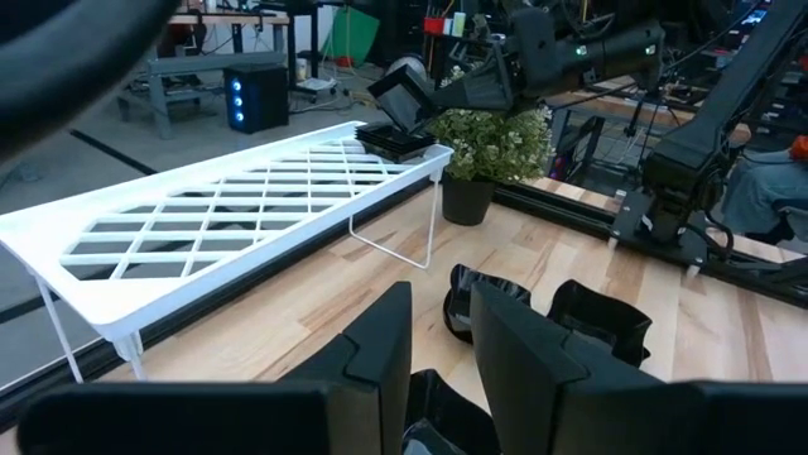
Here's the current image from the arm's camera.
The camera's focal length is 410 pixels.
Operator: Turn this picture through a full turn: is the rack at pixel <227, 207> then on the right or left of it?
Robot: left
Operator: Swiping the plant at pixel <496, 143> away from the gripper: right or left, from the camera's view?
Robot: right
